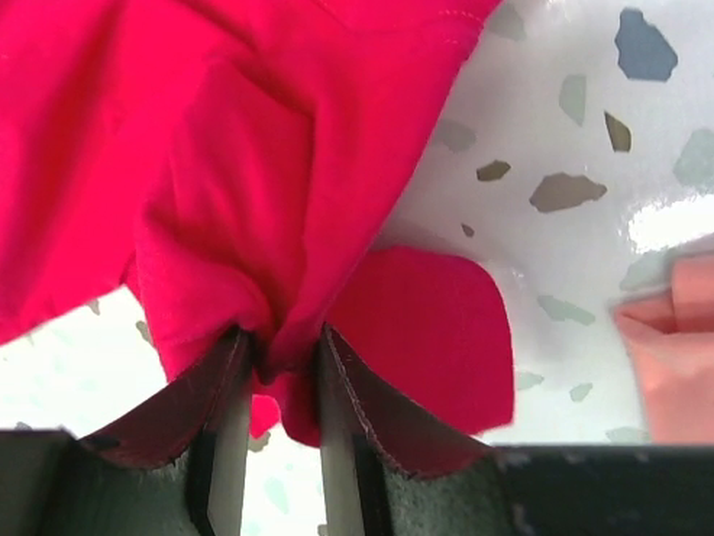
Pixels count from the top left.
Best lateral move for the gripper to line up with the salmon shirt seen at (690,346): right.
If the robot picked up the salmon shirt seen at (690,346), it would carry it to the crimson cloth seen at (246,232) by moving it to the left in the frame.
